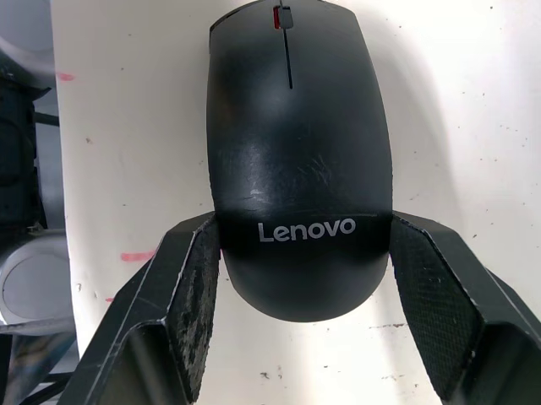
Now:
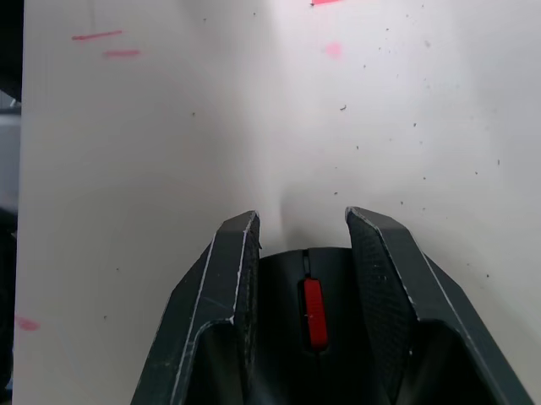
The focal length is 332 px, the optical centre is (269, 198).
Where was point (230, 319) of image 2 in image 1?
on the gripper
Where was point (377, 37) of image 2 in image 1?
out of view
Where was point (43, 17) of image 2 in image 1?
out of view
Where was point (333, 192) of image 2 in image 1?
out of view
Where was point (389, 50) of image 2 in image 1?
out of view
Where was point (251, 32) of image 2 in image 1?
out of view
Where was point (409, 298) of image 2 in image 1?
on the gripper
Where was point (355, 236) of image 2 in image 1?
on the gripper
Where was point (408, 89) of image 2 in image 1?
out of view
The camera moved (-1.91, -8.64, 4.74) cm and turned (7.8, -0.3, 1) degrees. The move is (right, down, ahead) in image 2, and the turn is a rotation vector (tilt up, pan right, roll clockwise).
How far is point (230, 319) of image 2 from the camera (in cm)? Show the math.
In image 1: it moves with the camera, so can't triangulate
Depth ≈ 5.8 cm
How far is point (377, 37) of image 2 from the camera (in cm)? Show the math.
In image 1: out of view, so can't triangulate
Depth ≈ 12.0 cm
